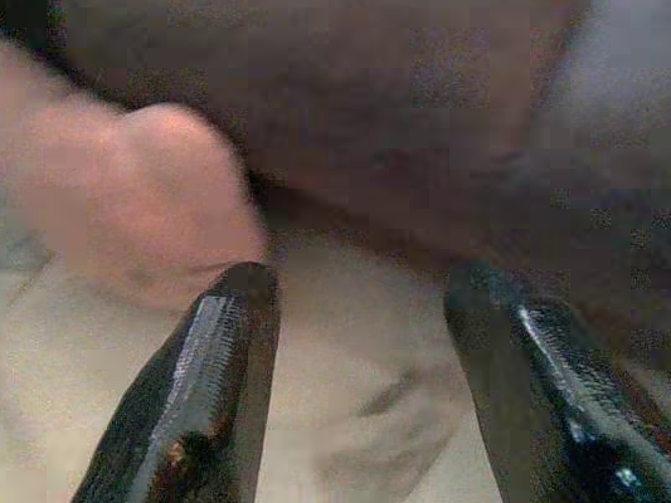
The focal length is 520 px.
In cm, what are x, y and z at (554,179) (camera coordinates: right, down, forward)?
(16.0, -5.3, 37.3)

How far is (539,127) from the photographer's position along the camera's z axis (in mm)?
361

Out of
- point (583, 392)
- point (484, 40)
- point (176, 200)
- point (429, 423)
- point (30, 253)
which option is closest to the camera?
point (583, 392)

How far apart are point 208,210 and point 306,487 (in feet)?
1.27

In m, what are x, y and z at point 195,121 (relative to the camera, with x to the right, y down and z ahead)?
(-0.136, -0.127, 0.493)

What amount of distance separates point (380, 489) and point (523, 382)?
62.1cm

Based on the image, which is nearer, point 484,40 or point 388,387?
point 484,40

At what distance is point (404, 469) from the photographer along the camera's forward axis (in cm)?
63.2

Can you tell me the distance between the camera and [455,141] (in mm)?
392

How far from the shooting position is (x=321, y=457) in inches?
26.76

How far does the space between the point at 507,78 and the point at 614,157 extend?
9.1 centimetres

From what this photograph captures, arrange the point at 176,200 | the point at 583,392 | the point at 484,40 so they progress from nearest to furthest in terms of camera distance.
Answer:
the point at 583,392 → the point at 484,40 → the point at 176,200

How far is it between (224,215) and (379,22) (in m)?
0.26

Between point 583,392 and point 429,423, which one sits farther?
point 429,423

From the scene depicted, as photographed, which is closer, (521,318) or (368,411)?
(521,318)

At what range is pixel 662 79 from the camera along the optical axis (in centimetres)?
32.3

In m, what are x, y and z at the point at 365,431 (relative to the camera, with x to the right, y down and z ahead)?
(0.039, 0.235, 0.665)

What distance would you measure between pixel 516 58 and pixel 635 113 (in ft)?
0.28

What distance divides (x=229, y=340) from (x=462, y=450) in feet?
2.07

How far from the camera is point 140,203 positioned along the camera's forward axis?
54.7 cm

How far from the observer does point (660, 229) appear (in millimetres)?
359

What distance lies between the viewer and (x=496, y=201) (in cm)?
41.5

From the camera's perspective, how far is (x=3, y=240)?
1023 mm
